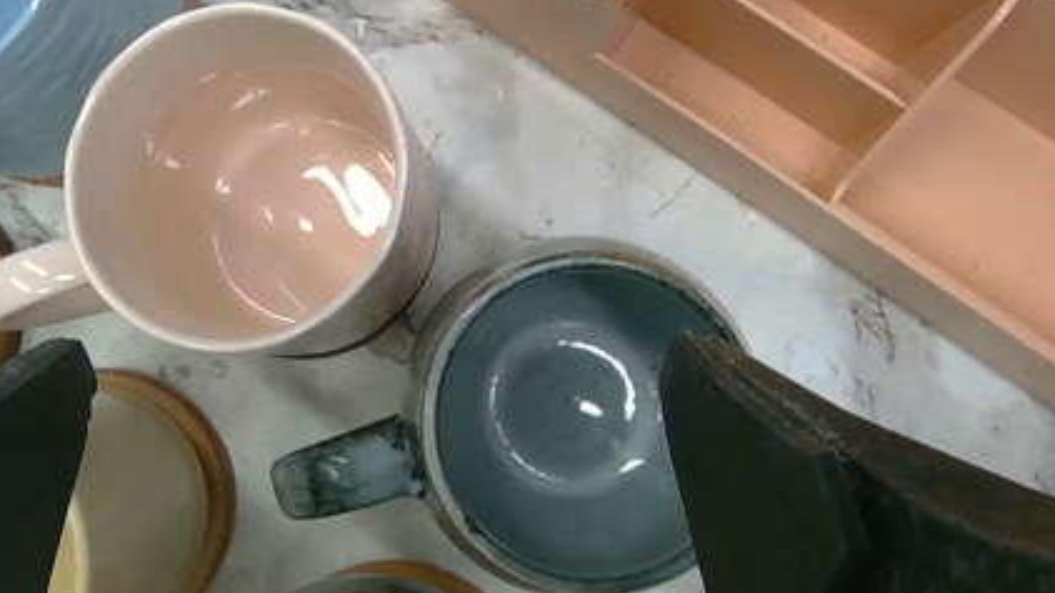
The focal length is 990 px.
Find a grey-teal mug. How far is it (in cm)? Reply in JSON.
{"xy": [528, 431], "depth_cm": 25.2}
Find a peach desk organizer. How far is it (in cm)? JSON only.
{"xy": [883, 128], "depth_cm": 27.2}
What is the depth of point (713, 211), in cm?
32.5
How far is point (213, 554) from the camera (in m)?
0.322
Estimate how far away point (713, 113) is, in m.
0.319
